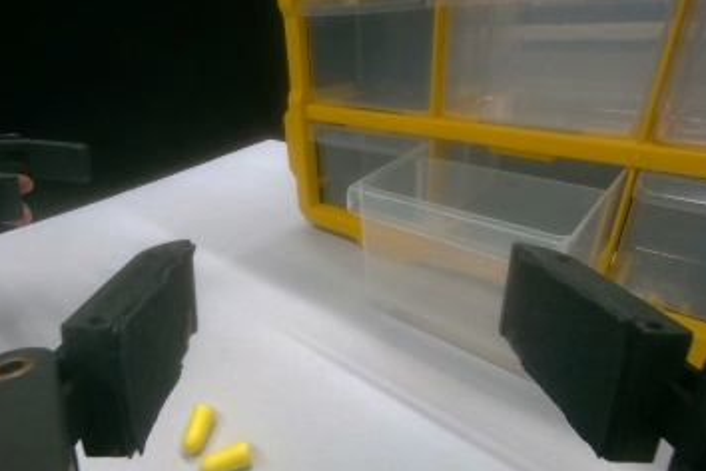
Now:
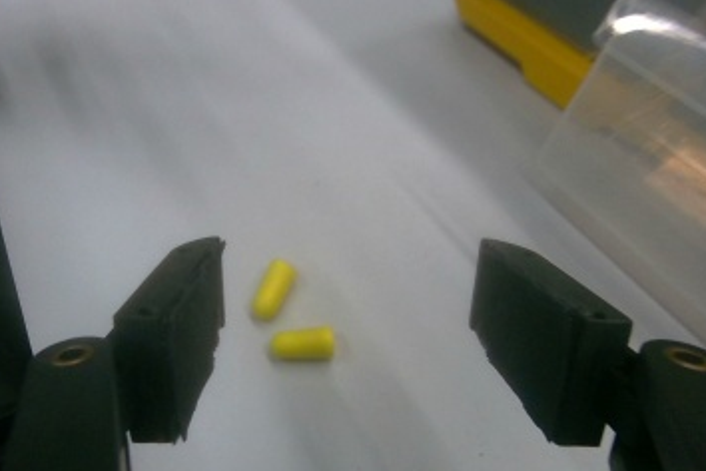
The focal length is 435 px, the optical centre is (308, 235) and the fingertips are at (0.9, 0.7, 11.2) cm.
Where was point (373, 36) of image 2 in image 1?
[253, 246]
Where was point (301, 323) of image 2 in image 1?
[222, 446]
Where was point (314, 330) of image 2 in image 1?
[233, 445]
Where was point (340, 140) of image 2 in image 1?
[238, 316]
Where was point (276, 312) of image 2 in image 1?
[201, 446]
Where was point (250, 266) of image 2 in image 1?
[178, 419]
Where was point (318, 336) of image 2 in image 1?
[236, 449]
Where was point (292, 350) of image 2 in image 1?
[216, 467]
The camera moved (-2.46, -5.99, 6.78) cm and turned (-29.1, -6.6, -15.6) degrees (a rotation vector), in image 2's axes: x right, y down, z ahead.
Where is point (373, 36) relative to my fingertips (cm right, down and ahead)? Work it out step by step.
In image 1: (253, 246)
Lens distortion: small
With the camera's turn undone = (253, 246) rotated by (29.1, 6.6, 15.6) degrees = (332, 0)
Disparity in x = 332 - 373 = -41 px
Pixels from centre = 332 - 308 = 24 px
Depth = (focal length * move right - pixels from centre * move ahead) / disparity = (435 * (-2.46) - 24 * 6.78) / (-41) = (-1070.1 - 162.72) / (-41) = -1232.82 / (-41) = 30.1 cm
Right of the camera = (x - centre x) * depth / focal length = (373 - 308) * 30.1 / 435 = 4.5 cm
Down from the camera = (y - centre y) * depth / focal length = (36 - 235) * 30.1 / 435 = -13.8 cm
From the fingertips = (right, down, depth) - fingertips = (4.5, -13.8, 30.1) - (0.9, 0.7, 11.2) = (3.6, -14.5, 18.9) cm
Is that point where the fingertips would close? no
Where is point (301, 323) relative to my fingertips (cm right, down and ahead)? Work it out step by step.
In image 1: (222, 446)
Lens distortion: small
With the camera's turn undone = (222, 446) rotated by (29.1, 6.6, 15.6) degrees = (260, 191)
Disparity in y = 191 - 323 = -132 px
Pixels from centre = 191 - 235 = -44 px
Depth = (focal length * move down - pixels from centre * move ahead) / disparity = (435 * (-5.99) - (-44) * 6.78) / (-132) = (-2605.65 - (-298.32)) / (-132) = -2307.33 / (-132) = 17.5 cm
Right of the camera = (x - centre x) * depth / focal length = (301 - 308) * 17.5 / 435 = -0.3 cm
Down from the camera = (y - centre y) * depth / focal length = (323 - 235) * 17.5 / 435 = 3.5 cm
From the fingertips = (right, down, depth) - fingertips = (-0.3, 3.5, 17.5) - (0.9, 0.7, 11.2) = (-1.2, 2.8, 6.3) cm
Is that point where the fingertips would close? no
